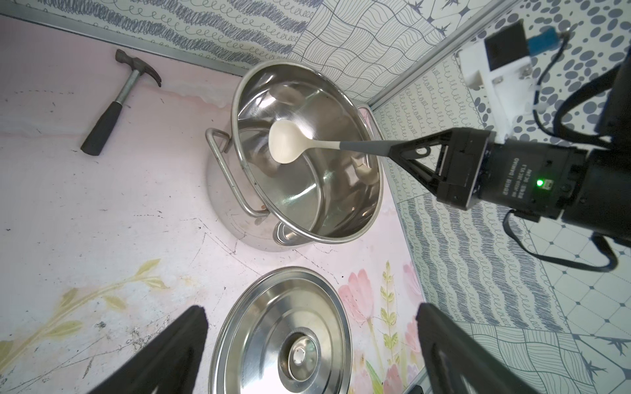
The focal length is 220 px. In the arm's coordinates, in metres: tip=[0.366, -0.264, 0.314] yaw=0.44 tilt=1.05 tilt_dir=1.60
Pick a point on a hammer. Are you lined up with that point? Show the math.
Hammer: at (93, 145)
Going straight down, the gripper lands at: (194, 310)
Gap right in the picture ≈ -0.165 m
Gap up in the picture ≈ 0.184 m
Picture right, in the arm's axes = (cos(yaw), sin(yaw)) = (cos(0.44), sin(0.44)) = (0.905, 0.426)
Picture up, in the arm's axes = (-sin(yaw), cos(yaw)) = (-0.426, 0.905)
Move = gap right · picture right + gap up · picture up = -0.165 · (0.905, 0.426) + 0.184 · (-0.426, 0.905) = (-0.228, 0.096) m
New position = tip + move = (0.366, -0.264) + (-0.228, 0.096) = (0.138, -0.168) m
Length of the move = √((-0.228)² + 0.096²) = 0.247 m
Lined up (within 0.02 m)? 0.247 ≥ 0.02, so no
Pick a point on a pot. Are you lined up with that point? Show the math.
Pot: at (303, 201)
Going straight down, the gripper lands at: (194, 310)
Gap right in the picture ≈ 0.173 m
Gap up in the picture ≈ 0.195 m
Picture right, in the arm's axes = (cos(yaw), sin(yaw)) = (cos(0.44), sin(0.44)) = (0.905, 0.426)
Picture up, in the arm's axes = (-sin(yaw), cos(yaw)) = (-0.426, 0.905)
Move = gap right · picture right + gap up · picture up = 0.173 · (0.905, 0.426) + 0.195 · (-0.426, 0.905) = (0.073, 0.250) m
New position = tip + move = (0.366, -0.264) + (0.073, 0.250) = (0.439, -0.014) m
Length of the move = √(0.073² + 0.250²) = 0.260 m
Lined up (within 0.02 m)? 0.260 ≥ 0.02, so no
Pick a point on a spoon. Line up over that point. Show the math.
Spoon: at (290, 142)
Going straight down, the gripper lands at: (194, 310)
Gap right in the picture ≈ 0.100 m
Gap up in the picture ≈ 0.269 m
Picture right, in the arm's axes = (cos(yaw), sin(yaw)) = (cos(0.44), sin(0.44)) = (0.905, 0.426)
Picture up, in the arm's axes = (-sin(yaw), cos(yaw)) = (-0.426, 0.905)
Move = gap right · picture right + gap up · picture up = 0.100 · (0.905, 0.426) + 0.269 · (-0.426, 0.905) = (-0.024, 0.286) m
New position = tip + move = (0.366, -0.264) + (-0.024, 0.286) = (0.342, 0.022) m
Length of the move = √((-0.024)² + 0.286²) = 0.287 m
Already lined up (within 0.02 m)? 0.287 ≥ 0.02, so no
